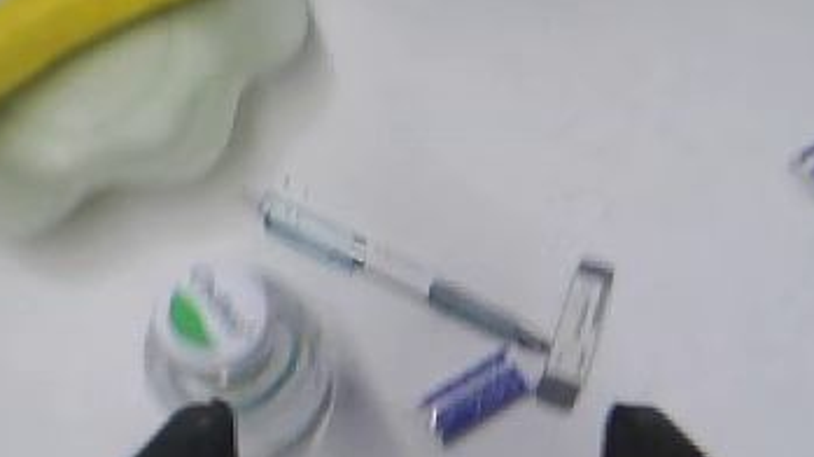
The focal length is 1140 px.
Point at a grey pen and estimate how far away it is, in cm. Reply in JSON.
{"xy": [290, 222], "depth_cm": 49.4}
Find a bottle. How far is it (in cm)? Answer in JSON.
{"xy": [234, 339], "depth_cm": 30.7}
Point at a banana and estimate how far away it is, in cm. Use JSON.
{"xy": [73, 5], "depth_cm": 48.9}
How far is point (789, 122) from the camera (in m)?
0.52
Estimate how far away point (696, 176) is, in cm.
51.0
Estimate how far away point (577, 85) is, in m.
0.52
